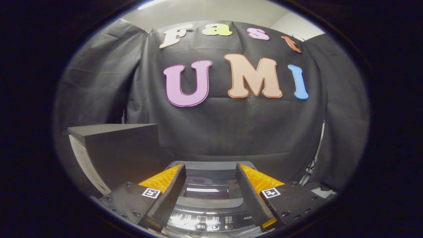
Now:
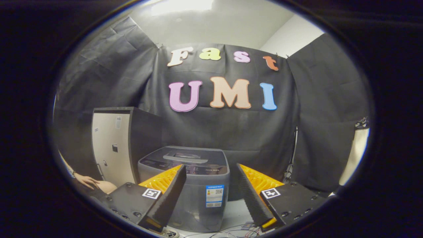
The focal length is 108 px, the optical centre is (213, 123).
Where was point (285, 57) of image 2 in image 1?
[301, 40]
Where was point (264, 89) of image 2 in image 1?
[294, 72]
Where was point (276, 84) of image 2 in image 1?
[303, 67]
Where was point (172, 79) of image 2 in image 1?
[168, 63]
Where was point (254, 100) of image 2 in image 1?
[284, 86]
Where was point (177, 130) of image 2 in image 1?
[183, 133]
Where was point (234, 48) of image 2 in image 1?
[246, 25]
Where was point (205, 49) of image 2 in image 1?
[209, 25]
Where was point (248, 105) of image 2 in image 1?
[279, 93]
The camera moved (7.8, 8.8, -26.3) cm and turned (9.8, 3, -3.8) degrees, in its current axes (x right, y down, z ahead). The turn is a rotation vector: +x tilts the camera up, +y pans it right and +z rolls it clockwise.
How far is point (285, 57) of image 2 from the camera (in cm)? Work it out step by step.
In image 1: (301, 40)
Lens distortion: too large to triangulate
Estimated depth: about 93.0 cm
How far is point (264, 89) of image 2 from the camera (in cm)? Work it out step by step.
In image 1: (294, 72)
Lens distortion: too large to triangulate
Estimated depth: about 84.9 cm
